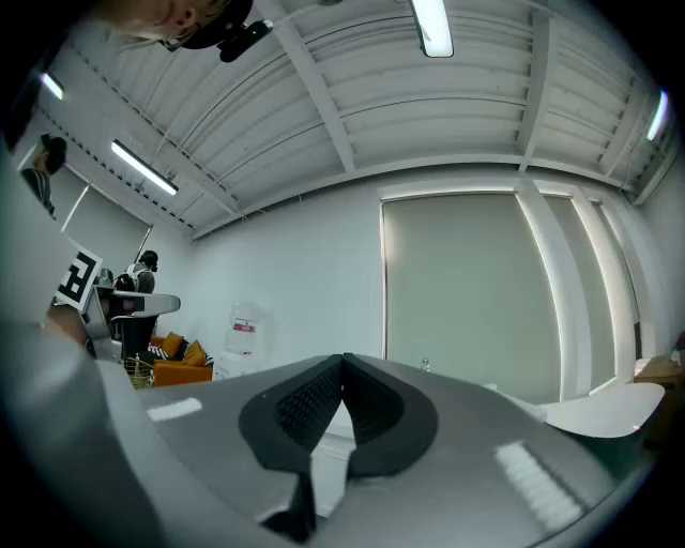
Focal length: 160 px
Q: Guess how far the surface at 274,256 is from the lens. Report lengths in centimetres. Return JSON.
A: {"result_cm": 168.5}
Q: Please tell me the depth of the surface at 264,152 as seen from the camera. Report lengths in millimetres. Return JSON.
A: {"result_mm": 1447}
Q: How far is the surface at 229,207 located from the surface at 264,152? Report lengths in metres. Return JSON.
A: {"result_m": 1.103}
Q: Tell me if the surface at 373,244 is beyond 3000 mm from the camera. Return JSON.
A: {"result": false}
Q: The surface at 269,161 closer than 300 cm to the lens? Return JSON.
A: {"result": true}
